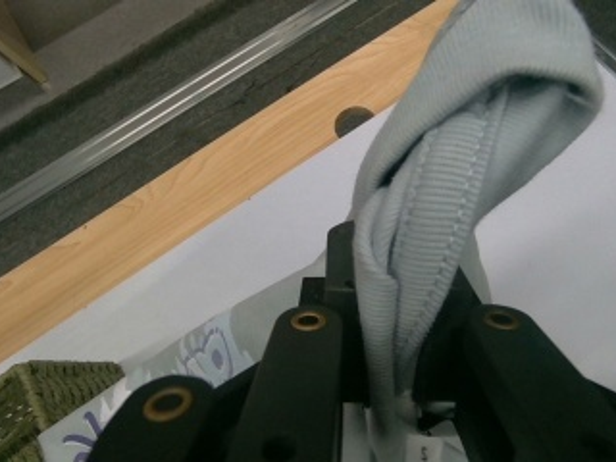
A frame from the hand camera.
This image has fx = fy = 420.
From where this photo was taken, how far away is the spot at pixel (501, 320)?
approx. 2.9 inches
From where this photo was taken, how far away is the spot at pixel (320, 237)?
approx. 16.5 inches
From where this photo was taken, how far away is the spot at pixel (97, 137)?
approx. 48.5 inches
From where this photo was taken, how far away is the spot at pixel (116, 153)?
approx. 47.7 inches
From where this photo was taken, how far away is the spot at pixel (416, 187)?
approx. 2.7 inches
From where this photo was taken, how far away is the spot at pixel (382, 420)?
approx. 3.4 inches
